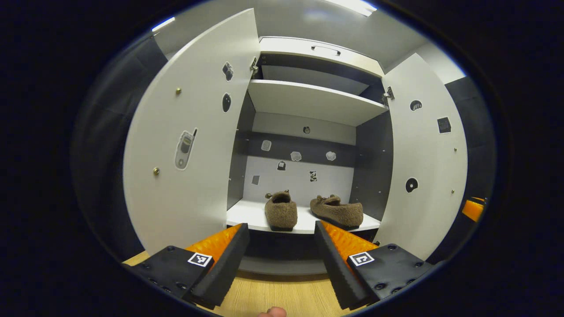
- Can you estimate how far the spot at pixel (189, 85) is from the spot at pixel (254, 193)? Measure in m. Digits only.
= 0.527
- distance from camera to the spot at pixel (165, 172)? Measure in m. Digits only.
= 0.115
- Let me know the depth of the spot at pixel (254, 193). Measure in m. Digits only.
= 0.577
- Along the optical axis, what's the offset from the spot at pixel (224, 113) to the spot at pixel (349, 123)? Measure in m. Digits only.
= 0.323
- What depth would a depth sensor at the camera report for the spot at pixel (189, 85)? Measure in m. Digits only.
= 0.120
- Which one is more in the foreground, the spot at pixel (246, 125) or the spot at pixel (393, 171)?
= spot at pixel (393, 171)
